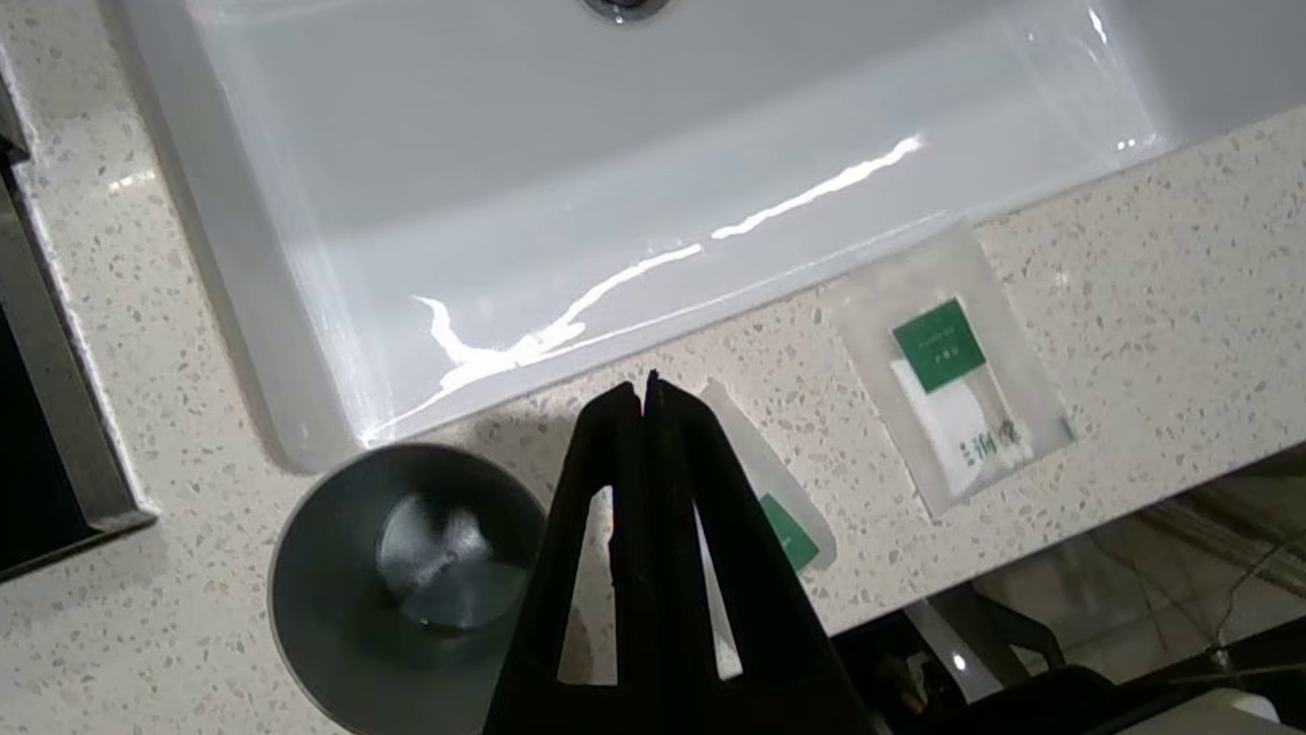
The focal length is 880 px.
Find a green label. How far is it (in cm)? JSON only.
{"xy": [939, 343], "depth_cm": 33.9}
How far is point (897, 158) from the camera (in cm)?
49.9
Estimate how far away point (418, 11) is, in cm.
48.7
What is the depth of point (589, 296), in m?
0.490
